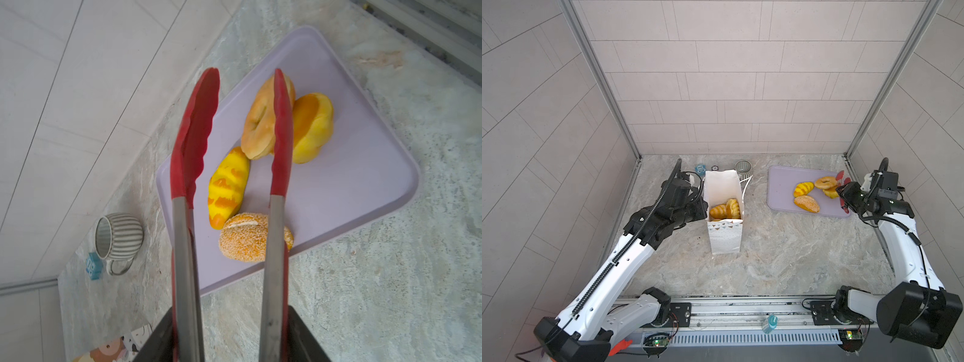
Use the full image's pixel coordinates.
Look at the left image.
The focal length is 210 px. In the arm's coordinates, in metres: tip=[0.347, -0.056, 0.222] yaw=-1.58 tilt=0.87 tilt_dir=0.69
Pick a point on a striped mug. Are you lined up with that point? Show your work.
Striped mug: pixel (119, 236)
Going straight down, the gripper lands at: (227, 318)
Error right in the image ~ -0.385 m
Error up in the image ~ 0.033 m
Image right, in the arm's axes = (cos(yaw), sin(yaw)) = (cos(-1.58), sin(-1.58)) = (-0.009, -1.000)
Image up, in the arm's axes = (-sin(yaw), cos(yaw)) = (1.000, -0.009)
Move = error right * image right + error up * image up = -0.385 * (-0.009, -1.000) + 0.033 * (1.000, -0.009) = (0.036, 0.385) m
Target = tip + move = (0.347, -0.056) + (0.036, 0.385) = (0.383, 0.329) m
Distance to move = sqrt(0.036**2 + 0.385**2) = 0.387 m
Lined up (within 0.02 m)? 0.387 >= 0.02, so no
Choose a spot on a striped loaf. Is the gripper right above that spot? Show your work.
Striped loaf: pixel (228, 185)
Going straight down, the gripper lands at: (227, 318)
Error right in the image ~ -0.124 m
Error up in the image ~ 0.103 m
Image right, in the arm's axes = (cos(yaw), sin(yaw)) = (cos(-1.58), sin(-1.58)) = (-0.009, -1.000)
Image up, in the arm's axes = (-sin(yaw), cos(yaw)) = (1.000, -0.009)
Move = error right * image right + error up * image up = -0.124 * (-0.009, -1.000) + 0.103 * (1.000, -0.009) = (0.104, 0.123) m
Target = tip + move = (0.347, -0.056) + (0.104, 0.123) = (0.451, 0.067) m
Distance to move = sqrt(0.104**2 + 0.123**2) = 0.161 m
Lined up (within 0.02 m)? 0.161 >= 0.02, so no
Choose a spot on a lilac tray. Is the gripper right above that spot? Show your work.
Lilac tray: pixel (361, 179)
Going straight down, the gripper lands at: (227, 318)
Error right in the image ~ 0.043 m
Error up in the image ~ 0.095 m
Image right, in the arm's axes = (cos(yaw), sin(yaw)) = (cos(-1.58), sin(-1.58)) = (-0.009, -1.000)
Image up, in the arm's axes = (-sin(yaw), cos(yaw)) = (1.000, -0.009)
Move = error right * image right + error up * image up = 0.043 * (-0.009, -1.000) + 0.095 * (1.000, -0.009) = (0.095, -0.044) m
Target = tip + move = (0.347, -0.056) + (0.095, -0.044) = (0.442, -0.100) m
Distance to move = sqrt(0.095**2 + (-0.044)**2) = 0.105 m
Lined up (within 0.02 m)? 0.105 >= 0.02, so no
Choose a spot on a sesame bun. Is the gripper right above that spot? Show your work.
Sesame bun: pixel (252, 238)
Going straight down, the gripper lands at: (227, 318)
Error right in the image ~ -0.075 m, ignoring height (the point only appears right of the landing spot because of the viewpoint)
Error up in the image ~ 0.031 m
Image right, in the arm's axes = (cos(yaw), sin(yaw)) = (cos(-1.58), sin(-1.58)) = (-0.009, -1.000)
Image up, in the arm's axes = (-sin(yaw), cos(yaw)) = (1.000, -0.009)
Move = error right * image right + error up * image up = -0.075 * (-0.009, -1.000) + 0.031 * (1.000, -0.009) = (0.032, 0.075) m
Target = tip + move = (0.347, -0.056) + (0.032, 0.075) = (0.379, 0.019) m
Distance to move = sqrt(0.032**2 + 0.075**2) = 0.082 m
Lined up (within 0.02 m)? 0.082 >= 0.02, so no
